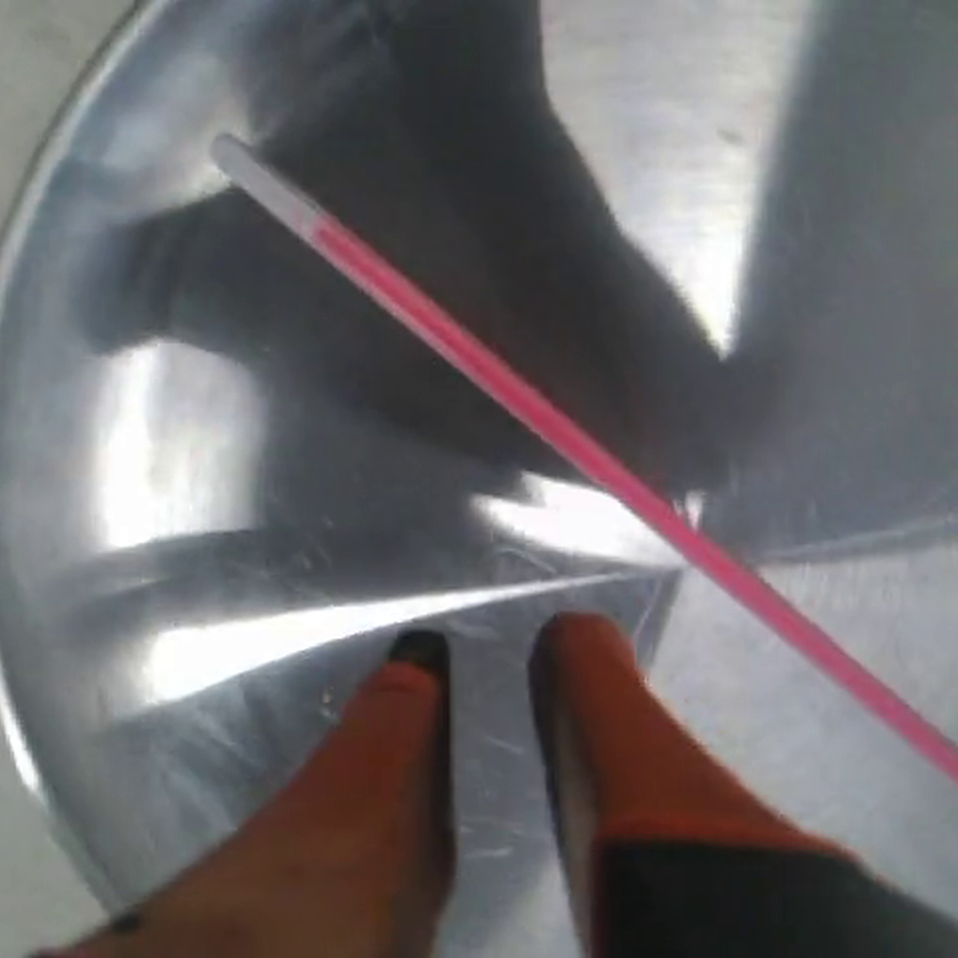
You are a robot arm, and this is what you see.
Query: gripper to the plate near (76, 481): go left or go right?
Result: left
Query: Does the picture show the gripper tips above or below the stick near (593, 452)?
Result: below
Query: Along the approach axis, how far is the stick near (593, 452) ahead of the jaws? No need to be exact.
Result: 7 centimetres
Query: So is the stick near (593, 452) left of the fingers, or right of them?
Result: right
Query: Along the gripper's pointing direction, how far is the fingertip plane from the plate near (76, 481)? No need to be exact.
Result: 7 centimetres
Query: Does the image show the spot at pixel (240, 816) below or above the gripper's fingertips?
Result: below
